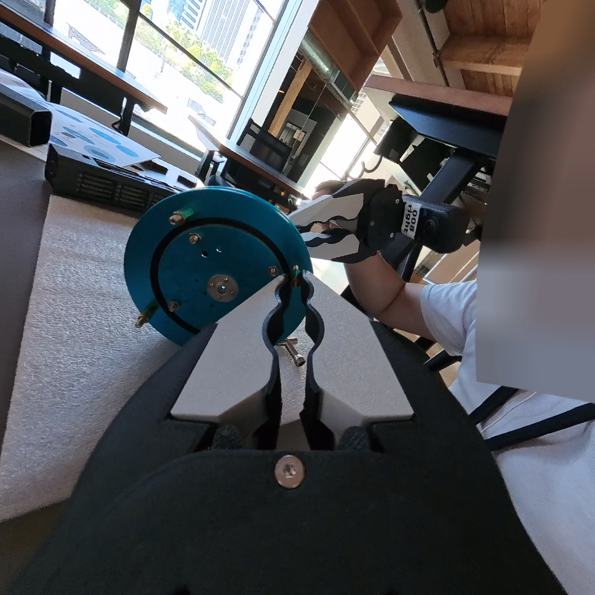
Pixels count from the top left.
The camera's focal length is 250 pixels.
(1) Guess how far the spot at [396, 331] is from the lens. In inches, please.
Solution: 59.3in
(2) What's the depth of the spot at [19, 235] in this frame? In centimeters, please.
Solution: 18.9cm
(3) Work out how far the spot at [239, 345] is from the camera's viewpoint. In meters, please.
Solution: 0.085m
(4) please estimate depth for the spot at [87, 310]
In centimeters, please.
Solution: 16.7cm
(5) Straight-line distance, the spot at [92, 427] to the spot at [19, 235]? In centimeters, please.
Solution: 17.1cm
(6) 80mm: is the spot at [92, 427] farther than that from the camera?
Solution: yep
